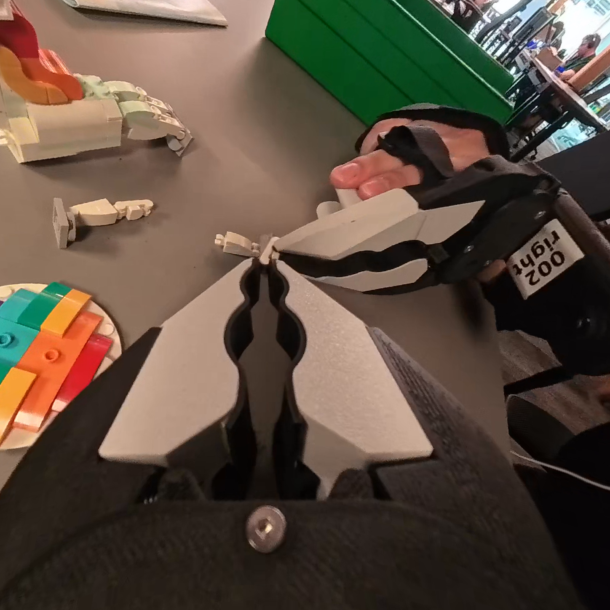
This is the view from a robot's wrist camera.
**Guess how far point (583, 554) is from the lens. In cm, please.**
Approximately 25.7 cm.

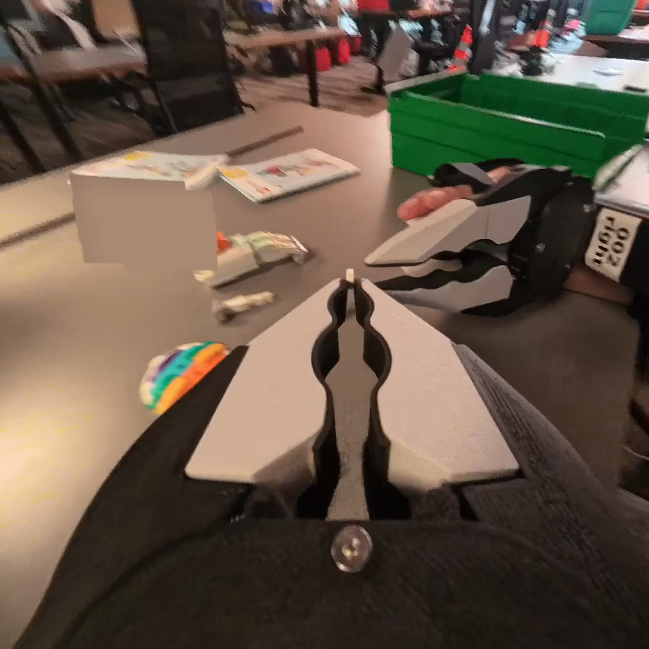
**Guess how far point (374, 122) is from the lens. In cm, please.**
Approximately 68.8 cm.

